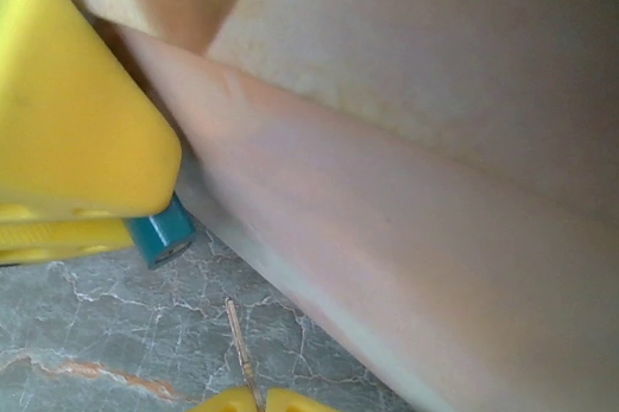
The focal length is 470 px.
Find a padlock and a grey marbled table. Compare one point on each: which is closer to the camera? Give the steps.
Padlock: pixel (163, 234), depth ≈ 9.1 cm
Grey marbled table: pixel (11, 349), depth ≈ 19.6 cm
Depths: 9.1 < 19.6
Closer to the camera: padlock
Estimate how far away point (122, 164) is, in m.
0.08
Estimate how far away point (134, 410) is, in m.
0.17
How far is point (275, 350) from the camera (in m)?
0.17
